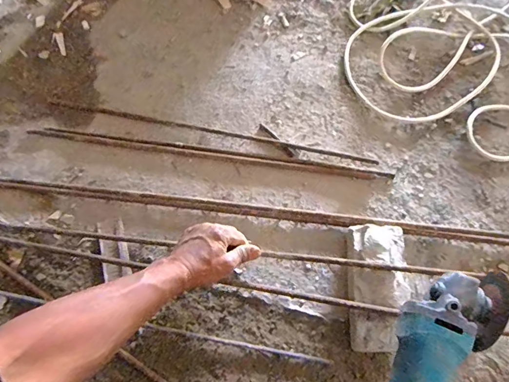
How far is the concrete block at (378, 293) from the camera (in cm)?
57.8
